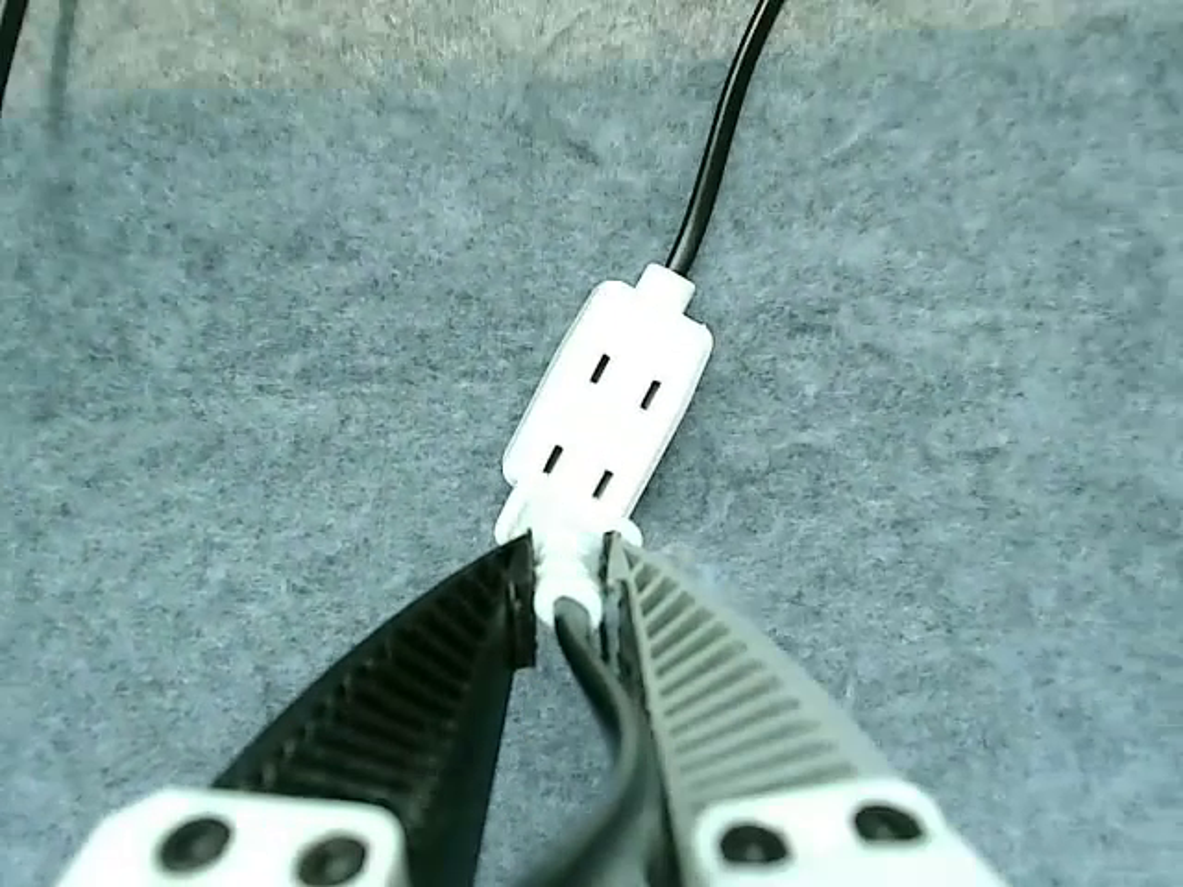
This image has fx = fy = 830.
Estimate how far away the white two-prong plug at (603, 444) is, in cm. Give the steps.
Physical size ≈ 2.8 cm
Edge pixels: (525, 415), (657, 464)
Size in the image = √((657 - 525)² + (464 - 415)²) = 141 px
Depth = focal length × physical size / size in the image = 830 × 2.8 / 141 = 16.5 cm
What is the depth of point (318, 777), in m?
0.082
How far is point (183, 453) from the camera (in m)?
0.192
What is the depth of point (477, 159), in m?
0.178
